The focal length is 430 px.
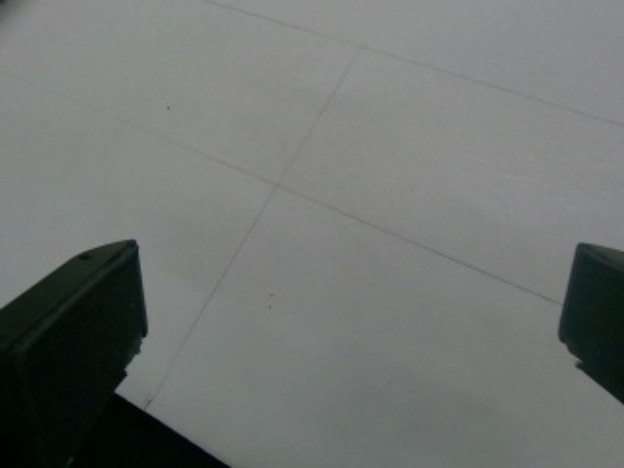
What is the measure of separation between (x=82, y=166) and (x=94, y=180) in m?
0.012

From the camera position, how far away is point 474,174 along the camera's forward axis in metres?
0.192

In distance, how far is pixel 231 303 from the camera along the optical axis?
0.179 m

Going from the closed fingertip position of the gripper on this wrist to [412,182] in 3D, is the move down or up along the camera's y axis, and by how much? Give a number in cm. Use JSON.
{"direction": "up", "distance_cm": 3.0}

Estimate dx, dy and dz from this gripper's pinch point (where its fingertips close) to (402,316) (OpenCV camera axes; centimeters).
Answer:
(2.8, 2.7, 5.8)

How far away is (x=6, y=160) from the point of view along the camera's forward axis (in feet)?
0.719

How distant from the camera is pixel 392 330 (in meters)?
0.169

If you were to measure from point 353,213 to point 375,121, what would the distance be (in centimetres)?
5.1

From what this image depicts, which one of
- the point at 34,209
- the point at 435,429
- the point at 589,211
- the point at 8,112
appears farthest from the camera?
the point at 8,112

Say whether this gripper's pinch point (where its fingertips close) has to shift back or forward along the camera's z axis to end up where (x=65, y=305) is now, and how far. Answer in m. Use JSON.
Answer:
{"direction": "back", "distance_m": 0.045}

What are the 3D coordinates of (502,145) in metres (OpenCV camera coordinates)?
(0.088, -0.041, 0.197)

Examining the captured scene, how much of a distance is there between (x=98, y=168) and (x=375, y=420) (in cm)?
17.5

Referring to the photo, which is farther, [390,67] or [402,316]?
[390,67]

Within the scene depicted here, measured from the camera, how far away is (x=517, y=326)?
0.542 feet

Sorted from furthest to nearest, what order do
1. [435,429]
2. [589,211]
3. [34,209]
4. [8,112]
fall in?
[8,112] > [34,209] > [589,211] > [435,429]

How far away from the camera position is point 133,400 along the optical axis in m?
0.168

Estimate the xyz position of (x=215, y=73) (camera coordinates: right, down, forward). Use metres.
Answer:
(-0.052, -0.087, 0.229)

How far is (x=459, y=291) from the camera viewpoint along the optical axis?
173 millimetres

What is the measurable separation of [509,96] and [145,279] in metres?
0.193

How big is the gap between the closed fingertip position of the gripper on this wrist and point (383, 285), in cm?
6.9

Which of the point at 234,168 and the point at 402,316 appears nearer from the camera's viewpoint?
the point at 402,316

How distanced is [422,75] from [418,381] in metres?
0.149

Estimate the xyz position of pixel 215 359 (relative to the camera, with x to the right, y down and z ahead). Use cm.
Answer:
(-3.9, 5.1, 17.1)

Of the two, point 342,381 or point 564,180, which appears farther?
point 564,180

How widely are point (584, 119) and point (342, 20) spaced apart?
0.134 m

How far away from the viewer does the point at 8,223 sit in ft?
0.671

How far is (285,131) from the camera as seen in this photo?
210 mm
